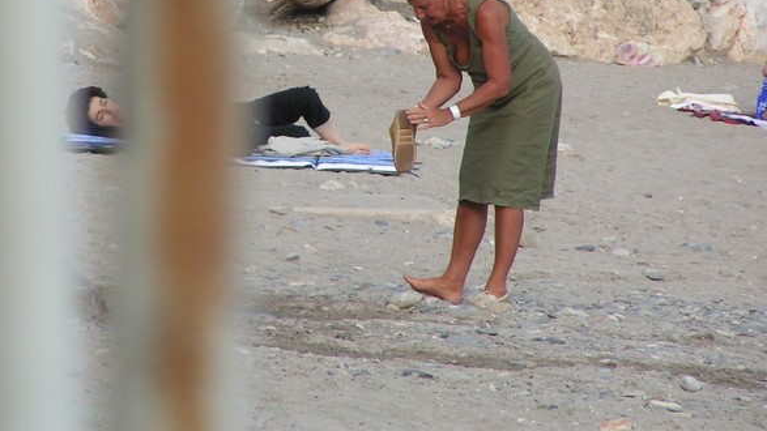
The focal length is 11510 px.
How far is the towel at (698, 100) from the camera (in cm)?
5150.0
